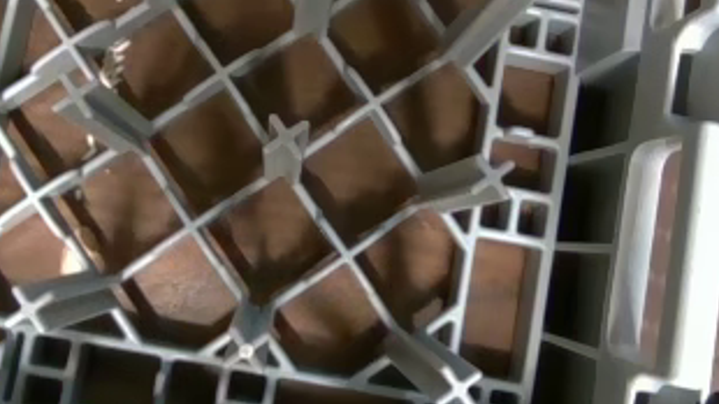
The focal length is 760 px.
Question: What's the range from the camera to the spot at (112, 26)? Use cm. Answer in JSON.
Answer: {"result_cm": 26.2}

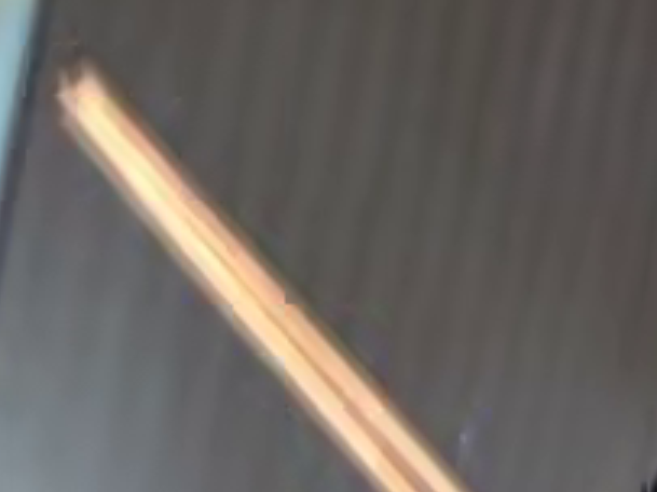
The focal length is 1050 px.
Question: What's the range from the camera to the spot at (108, 409)? Use cm. Answer in JSON.
Answer: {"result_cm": 33.1}

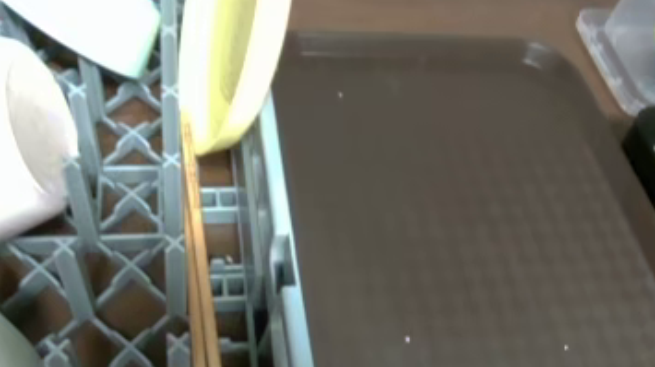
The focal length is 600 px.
Question: What's the range from the camera to the spot at (484, 222)? Use cm. Answer in JSON.
Answer: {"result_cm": 45.8}

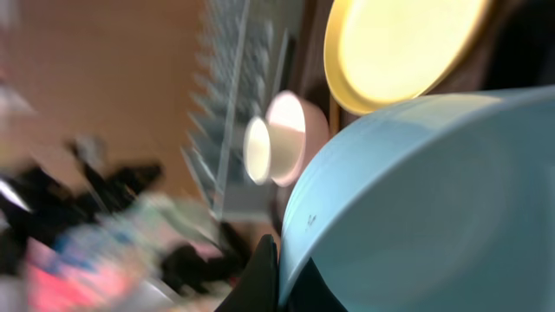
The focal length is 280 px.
Question: What's the range from the camera to the spot at (141, 32)? Use cm. Answer in JSON.
Answer: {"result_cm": 93.0}

